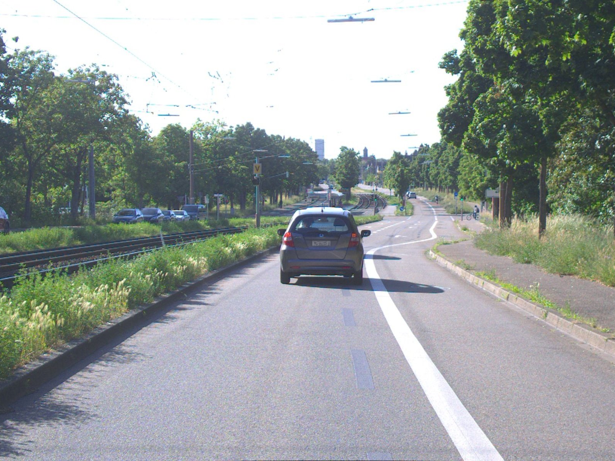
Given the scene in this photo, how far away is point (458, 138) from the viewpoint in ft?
171

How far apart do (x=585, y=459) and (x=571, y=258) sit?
20972mm

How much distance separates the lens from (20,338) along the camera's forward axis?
34.5 ft

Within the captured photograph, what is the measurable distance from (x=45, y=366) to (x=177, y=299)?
29.8 feet

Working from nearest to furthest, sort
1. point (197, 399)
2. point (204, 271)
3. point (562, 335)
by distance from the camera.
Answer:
point (197, 399)
point (562, 335)
point (204, 271)

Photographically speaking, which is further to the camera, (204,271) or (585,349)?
(204,271)

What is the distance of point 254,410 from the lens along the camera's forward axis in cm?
998

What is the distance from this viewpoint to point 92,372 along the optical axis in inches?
477

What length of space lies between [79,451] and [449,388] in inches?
157

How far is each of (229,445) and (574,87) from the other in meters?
19.4

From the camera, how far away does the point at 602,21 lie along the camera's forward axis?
15453mm

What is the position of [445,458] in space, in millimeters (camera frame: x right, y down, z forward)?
(848, 1394, 8076)

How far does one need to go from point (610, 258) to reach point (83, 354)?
48.0ft

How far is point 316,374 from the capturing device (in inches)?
473

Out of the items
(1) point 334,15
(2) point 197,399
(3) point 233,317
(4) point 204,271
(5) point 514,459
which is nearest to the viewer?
(5) point 514,459

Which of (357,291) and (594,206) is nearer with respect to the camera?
(357,291)

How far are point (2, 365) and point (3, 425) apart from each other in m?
1.34

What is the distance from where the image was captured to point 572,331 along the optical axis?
17159 mm

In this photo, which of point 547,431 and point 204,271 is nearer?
point 547,431

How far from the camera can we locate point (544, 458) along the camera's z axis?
816cm

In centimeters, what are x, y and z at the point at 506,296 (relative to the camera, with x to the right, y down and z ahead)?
(361, 118, 2389)

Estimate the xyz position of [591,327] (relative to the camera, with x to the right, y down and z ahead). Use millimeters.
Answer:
(3476, 1181, 16091)

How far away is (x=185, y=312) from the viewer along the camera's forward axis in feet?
62.0
